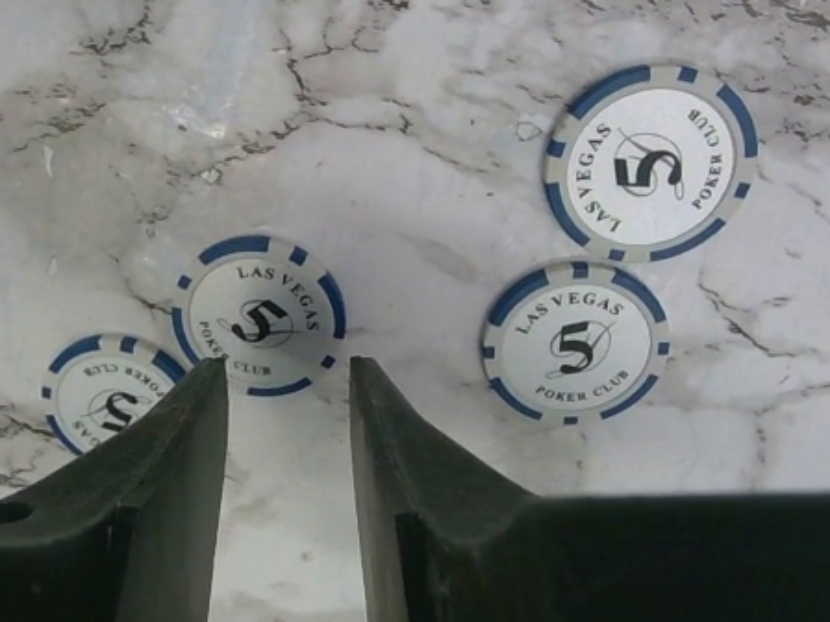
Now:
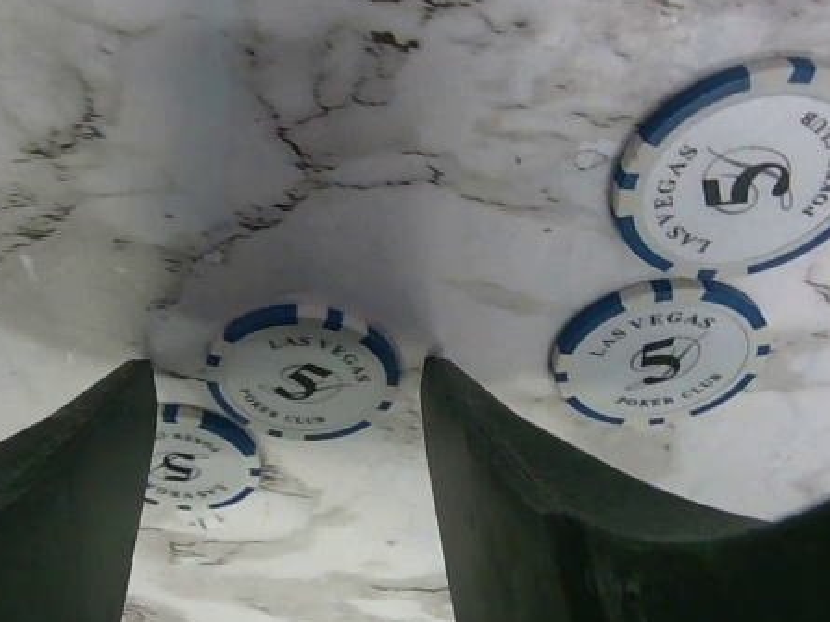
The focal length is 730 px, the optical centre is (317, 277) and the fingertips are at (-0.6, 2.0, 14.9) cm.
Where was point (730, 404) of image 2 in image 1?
[636, 412]
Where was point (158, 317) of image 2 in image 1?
[145, 232]
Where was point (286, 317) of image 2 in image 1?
[258, 247]
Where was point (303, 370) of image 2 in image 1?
[262, 307]
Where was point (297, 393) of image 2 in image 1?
[251, 334]
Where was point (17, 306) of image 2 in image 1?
[24, 200]
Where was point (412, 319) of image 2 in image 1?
[366, 270]
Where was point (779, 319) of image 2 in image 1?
[677, 321]
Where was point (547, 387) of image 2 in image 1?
[475, 371]
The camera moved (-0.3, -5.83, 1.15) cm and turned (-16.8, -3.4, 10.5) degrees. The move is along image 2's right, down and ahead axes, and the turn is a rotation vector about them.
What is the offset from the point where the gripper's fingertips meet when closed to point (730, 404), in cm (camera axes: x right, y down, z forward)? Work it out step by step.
In image 1: (636, 412)
Lens distortion: small
Without the rotation = (636, 412) rotated by (16.8, 3.4, -10.5) degrees = (689, 132)
Disparity in y = 132 - 404 = -272 px
Pixels from centre = 132 - 277 = -145 px
Depth = (focal length * move down - pixels from centre * move ahead) / disparity = (730 * (-5.83) - (-145) * 1.15) / (-272) = (-4255.9 - (-166.75)) / (-272) = -4089.15 / (-272) = 15.0 cm
Right of the camera = (x - centre x) * depth / focal length = (730 - 317) * 15.0 / 730 = 8.5 cm
Down from the camera = (y - centre y) * depth / focal length = (404 - 277) * 15.0 / 730 = 2.6 cm
Offset = (right, down, depth) - fingertips = (8.5, 2.6, 15.0) - (-0.6, 2.0, 14.9) = (9.1, 0.6, 0.1) cm
Between the fingers? no
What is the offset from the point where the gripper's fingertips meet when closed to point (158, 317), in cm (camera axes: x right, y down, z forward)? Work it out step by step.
In image 1: (145, 232)
Lens distortion: small
Without the rotation = (145, 232) rotated by (16.8, 3.4, -10.5) degrees = (156, 41)
Disparity in y = 41 - 317 = -276 px
Pixels from centre = 41 - 277 = -236 px
Depth = (focal length * move down - pixels from centre * move ahead) / disparity = (730 * (-5.83) - (-236) * 1.15) / (-276) = (-4255.9 - (-271.4)) / (-276) = -3984.5 / (-276) = 14.4 cm
Right of the camera = (x - centre x) * depth / focal length = (158 - 317) * 14.4 / 730 = -3.1 cm
Down from the camera = (y - centre y) * depth / focal length = (317 - 277) * 14.4 / 730 = 0.8 cm
Offset = (right, down, depth) - fingertips = (-3.1, 0.8, 14.4) - (-0.6, 2.0, 14.9) = (-2.5, -1.2, -0.5) cm
Between the fingers? maybe
